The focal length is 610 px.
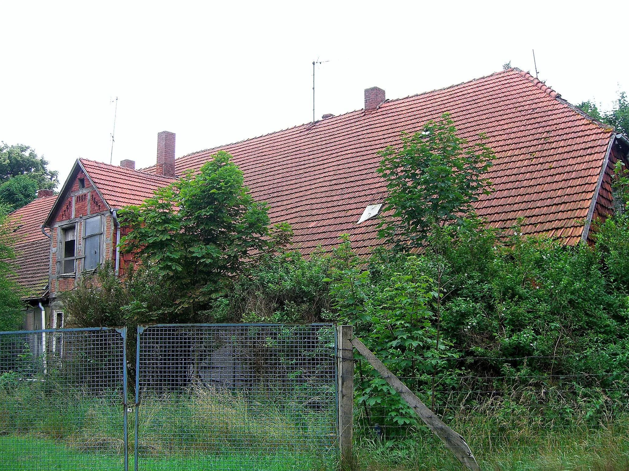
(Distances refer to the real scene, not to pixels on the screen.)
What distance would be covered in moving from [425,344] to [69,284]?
1357 centimetres

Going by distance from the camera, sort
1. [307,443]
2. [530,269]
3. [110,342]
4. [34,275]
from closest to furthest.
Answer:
[307,443] < [110,342] < [530,269] < [34,275]

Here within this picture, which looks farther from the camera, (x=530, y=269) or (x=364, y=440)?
(x=530, y=269)

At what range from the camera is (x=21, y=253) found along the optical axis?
1940 centimetres

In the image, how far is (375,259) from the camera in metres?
10.6

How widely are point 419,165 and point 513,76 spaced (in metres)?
8.18

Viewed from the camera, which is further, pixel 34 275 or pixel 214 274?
pixel 34 275

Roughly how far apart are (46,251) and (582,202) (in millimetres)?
18090

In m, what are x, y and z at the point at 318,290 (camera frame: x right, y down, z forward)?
(0.06, 0.91, 10.08)

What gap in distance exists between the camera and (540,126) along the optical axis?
14634mm

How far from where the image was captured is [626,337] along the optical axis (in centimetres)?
824

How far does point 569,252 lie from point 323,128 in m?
12.3

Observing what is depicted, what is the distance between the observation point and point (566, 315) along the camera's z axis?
8360 mm

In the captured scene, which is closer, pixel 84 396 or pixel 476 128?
pixel 84 396

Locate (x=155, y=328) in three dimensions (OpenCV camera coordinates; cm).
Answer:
(-203, 119, 775)

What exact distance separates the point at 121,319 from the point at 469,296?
6.47 m

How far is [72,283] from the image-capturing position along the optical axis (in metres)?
17.4

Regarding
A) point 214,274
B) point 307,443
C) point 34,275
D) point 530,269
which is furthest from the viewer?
point 34,275

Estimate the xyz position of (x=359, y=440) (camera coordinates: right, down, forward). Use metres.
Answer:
(0.48, 2.21, 6.53)

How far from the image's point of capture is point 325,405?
6.33 metres

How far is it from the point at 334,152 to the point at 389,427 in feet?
41.9

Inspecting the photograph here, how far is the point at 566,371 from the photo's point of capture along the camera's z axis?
7813mm

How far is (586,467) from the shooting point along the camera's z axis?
592cm
